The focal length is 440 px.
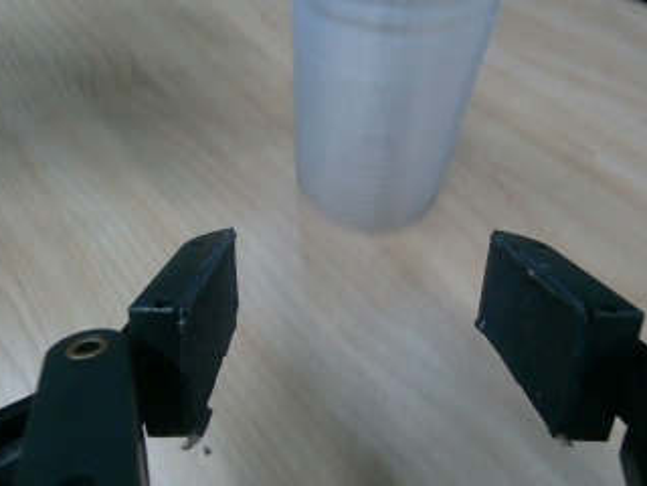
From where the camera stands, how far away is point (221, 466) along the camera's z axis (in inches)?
5.60

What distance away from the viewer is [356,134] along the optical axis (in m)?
0.16

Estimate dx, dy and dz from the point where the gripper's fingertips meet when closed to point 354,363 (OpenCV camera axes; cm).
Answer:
(0.5, 3.9, 5.2)

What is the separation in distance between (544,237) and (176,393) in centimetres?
18.4

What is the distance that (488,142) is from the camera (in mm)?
242

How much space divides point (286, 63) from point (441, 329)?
0.20 meters

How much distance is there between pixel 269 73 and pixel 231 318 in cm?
21.8

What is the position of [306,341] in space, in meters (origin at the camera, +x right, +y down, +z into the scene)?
(-0.007, 0.038, 0.169)

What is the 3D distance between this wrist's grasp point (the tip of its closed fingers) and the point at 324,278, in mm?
75

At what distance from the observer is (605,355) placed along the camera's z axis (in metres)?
0.07

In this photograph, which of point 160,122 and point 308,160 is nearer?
point 308,160

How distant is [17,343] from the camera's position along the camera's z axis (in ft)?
0.54

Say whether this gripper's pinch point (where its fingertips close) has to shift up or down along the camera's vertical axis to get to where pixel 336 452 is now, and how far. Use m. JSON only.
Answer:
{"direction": "down", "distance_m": 0.063}

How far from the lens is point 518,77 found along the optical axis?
281mm

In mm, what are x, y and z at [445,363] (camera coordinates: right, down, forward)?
(46, 45, 166)

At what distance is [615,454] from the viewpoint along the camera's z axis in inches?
5.83

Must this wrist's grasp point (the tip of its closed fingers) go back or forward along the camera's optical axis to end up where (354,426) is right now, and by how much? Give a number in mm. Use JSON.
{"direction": "forward", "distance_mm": 39}

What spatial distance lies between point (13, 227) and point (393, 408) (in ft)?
0.60

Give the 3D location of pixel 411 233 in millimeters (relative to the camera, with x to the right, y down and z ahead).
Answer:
(40, -4, 203)

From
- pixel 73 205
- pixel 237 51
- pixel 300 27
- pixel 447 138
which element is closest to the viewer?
pixel 300 27

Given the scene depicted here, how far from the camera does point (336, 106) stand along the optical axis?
15.4cm

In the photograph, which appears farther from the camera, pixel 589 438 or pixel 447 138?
pixel 447 138

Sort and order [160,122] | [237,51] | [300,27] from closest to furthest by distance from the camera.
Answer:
1. [300,27]
2. [160,122]
3. [237,51]

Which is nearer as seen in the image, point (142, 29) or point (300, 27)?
point (300, 27)

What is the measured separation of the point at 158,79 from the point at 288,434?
8.77 inches

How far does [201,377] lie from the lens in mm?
77

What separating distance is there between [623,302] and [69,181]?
0.23 m
